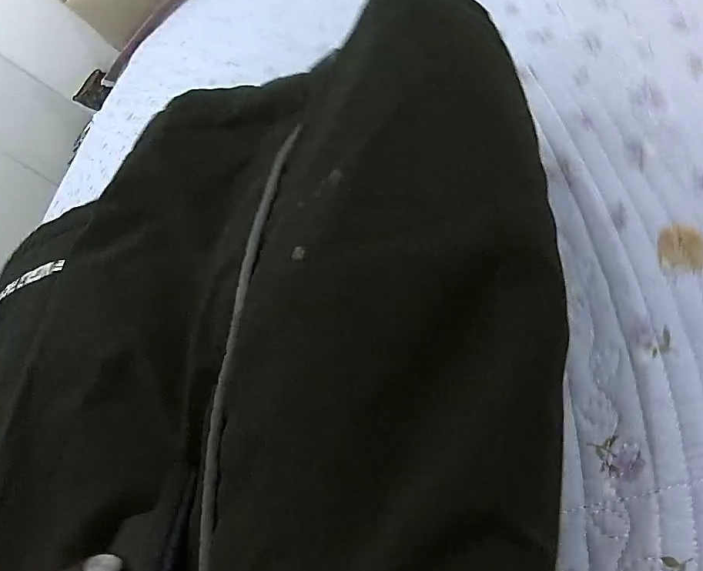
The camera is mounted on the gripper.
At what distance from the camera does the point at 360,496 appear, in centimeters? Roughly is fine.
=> 7 cm.
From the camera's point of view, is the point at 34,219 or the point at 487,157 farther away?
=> The point at 34,219.
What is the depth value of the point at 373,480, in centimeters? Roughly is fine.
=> 7 cm.
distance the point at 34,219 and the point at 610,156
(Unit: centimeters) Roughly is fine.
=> 174 cm.
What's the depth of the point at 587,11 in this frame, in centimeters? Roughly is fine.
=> 21 cm.
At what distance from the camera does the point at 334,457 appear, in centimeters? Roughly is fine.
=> 8 cm.
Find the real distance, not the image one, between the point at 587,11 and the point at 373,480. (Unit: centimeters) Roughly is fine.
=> 26 cm.
